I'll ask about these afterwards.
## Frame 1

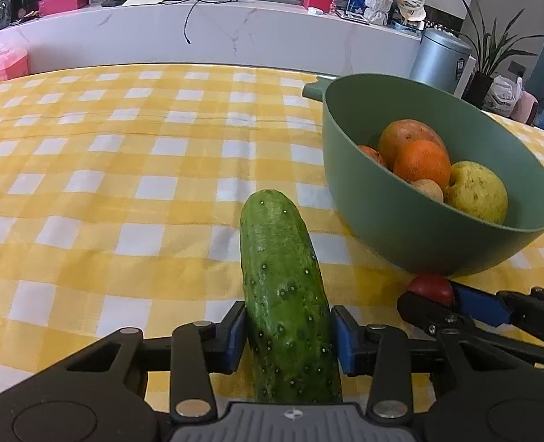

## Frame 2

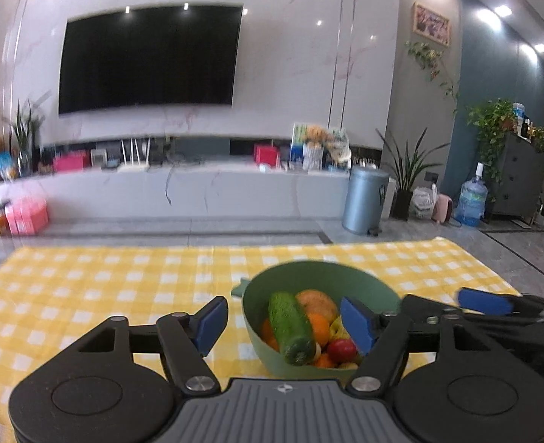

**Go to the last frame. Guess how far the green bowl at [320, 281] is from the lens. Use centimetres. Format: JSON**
{"estimate_cm": 39.1}

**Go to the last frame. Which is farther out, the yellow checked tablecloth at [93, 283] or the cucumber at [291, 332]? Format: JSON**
{"estimate": "yellow checked tablecloth"}

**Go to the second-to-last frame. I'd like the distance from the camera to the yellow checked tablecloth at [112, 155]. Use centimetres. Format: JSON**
{"estimate_cm": 27.0}

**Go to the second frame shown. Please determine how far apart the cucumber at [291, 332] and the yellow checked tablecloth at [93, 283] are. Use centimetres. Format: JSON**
{"estimate_cm": 37.0}

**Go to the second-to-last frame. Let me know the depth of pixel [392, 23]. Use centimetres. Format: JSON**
{"estimate_cm": 152.0}

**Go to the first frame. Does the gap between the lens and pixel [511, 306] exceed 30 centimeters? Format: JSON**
{"estimate": false}

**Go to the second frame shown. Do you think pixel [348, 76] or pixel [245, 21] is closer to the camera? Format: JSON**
{"estimate": "pixel [245, 21]"}

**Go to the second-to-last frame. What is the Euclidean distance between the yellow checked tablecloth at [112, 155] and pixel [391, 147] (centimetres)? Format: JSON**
{"estimate_cm": 23.9}

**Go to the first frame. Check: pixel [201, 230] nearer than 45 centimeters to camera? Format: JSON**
{"estimate": true}

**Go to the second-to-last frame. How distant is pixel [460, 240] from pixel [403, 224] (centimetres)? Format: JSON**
{"estimate_cm": 3.3}

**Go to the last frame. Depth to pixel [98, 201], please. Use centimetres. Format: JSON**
{"estimate_cm": 153.2}

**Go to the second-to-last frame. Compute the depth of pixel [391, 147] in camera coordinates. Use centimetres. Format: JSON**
{"estimate_cm": 25.7}

